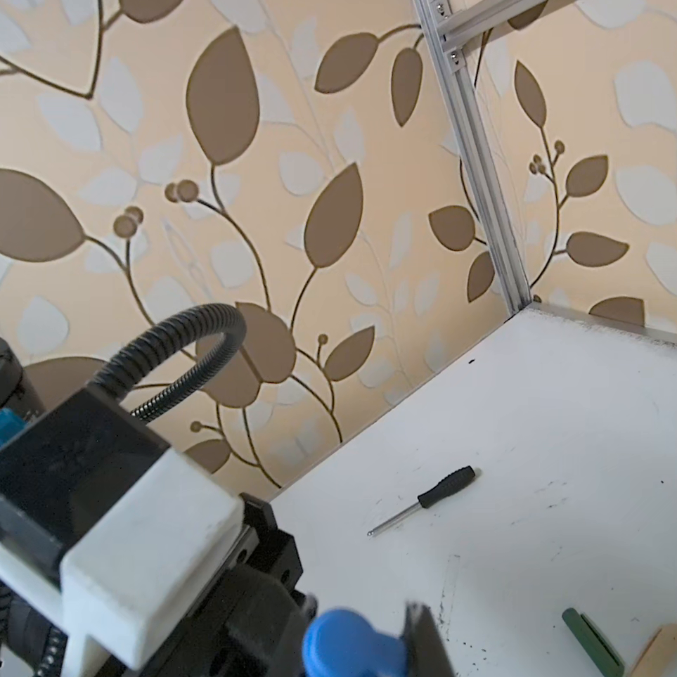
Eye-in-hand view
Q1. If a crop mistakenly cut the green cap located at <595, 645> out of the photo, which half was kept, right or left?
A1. Left

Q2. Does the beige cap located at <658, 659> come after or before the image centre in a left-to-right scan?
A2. After

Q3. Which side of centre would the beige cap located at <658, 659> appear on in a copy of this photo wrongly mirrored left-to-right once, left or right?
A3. Left

